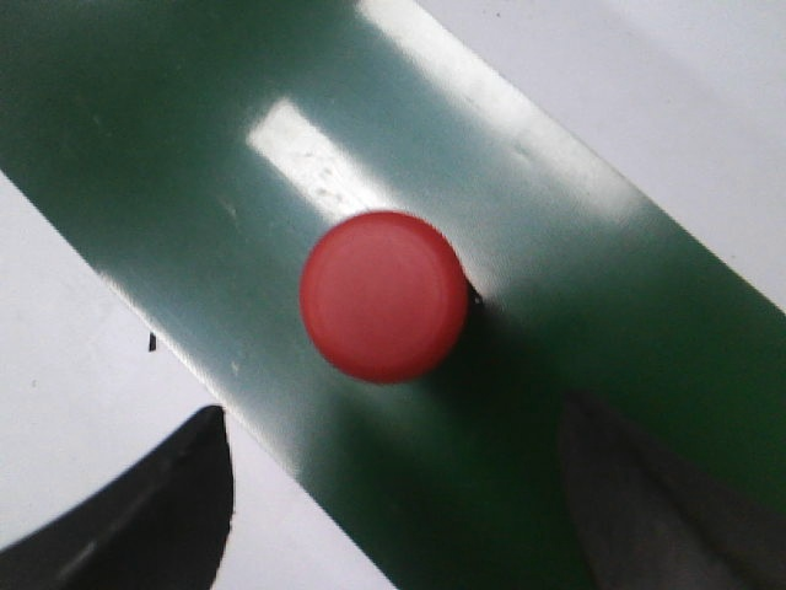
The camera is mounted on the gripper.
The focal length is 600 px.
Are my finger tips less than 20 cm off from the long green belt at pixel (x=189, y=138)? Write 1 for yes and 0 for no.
1
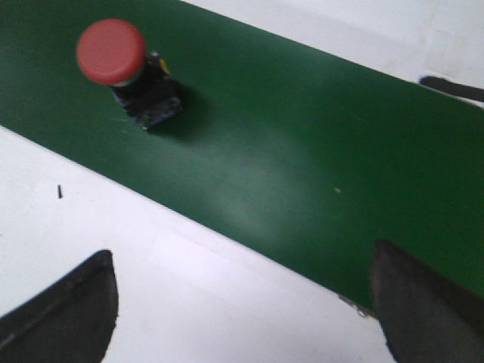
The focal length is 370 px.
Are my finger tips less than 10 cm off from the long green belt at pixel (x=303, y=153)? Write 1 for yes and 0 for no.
0
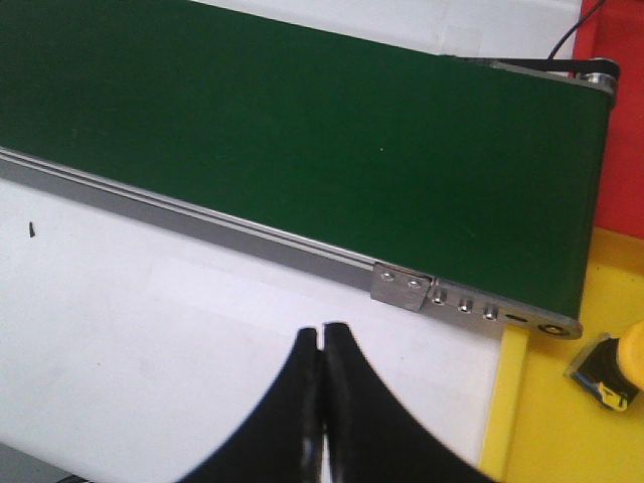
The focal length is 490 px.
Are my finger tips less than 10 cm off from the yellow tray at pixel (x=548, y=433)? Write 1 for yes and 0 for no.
0
